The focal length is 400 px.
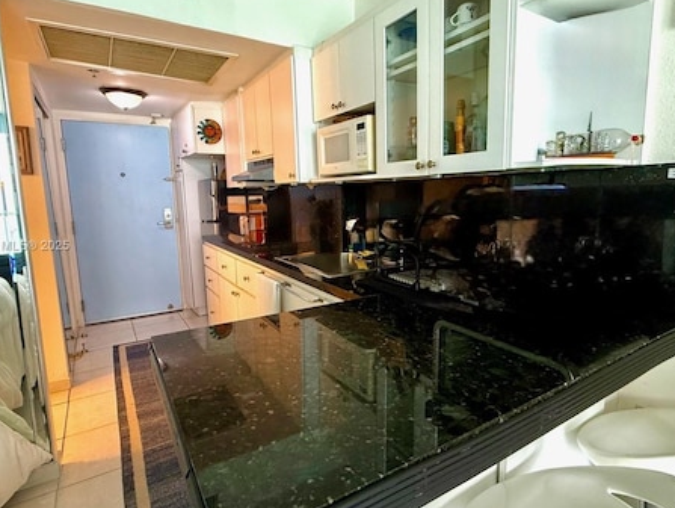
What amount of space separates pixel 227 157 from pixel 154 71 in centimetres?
98

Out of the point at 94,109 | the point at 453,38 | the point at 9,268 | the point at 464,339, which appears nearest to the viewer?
the point at 464,339

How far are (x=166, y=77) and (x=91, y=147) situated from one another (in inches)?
65.8

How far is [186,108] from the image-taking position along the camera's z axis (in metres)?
3.55

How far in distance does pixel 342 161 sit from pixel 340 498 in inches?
64.0

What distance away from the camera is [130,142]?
4.05m

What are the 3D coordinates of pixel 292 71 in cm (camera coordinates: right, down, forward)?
(-24, -99, 216)

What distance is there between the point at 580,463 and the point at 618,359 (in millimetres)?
643

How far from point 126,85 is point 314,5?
5.31ft

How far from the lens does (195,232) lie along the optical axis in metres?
3.98

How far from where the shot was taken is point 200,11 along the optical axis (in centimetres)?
183

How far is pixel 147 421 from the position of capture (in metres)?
2.32

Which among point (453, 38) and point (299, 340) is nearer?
point (299, 340)

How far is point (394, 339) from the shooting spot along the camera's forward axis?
111 centimetres

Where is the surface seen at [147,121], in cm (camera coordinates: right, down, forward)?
(-189, -133, 407)

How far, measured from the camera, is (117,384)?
280cm

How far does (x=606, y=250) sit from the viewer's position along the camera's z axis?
1.22 meters

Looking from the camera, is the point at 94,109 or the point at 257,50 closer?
the point at 257,50

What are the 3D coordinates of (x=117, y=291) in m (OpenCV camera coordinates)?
(-2.20, 0.36, 4.14)

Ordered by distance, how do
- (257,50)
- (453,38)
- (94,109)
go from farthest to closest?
(94,109), (257,50), (453,38)

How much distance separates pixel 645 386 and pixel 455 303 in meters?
0.65

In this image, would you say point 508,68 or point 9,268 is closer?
point 508,68

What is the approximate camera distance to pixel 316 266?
212 centimetres
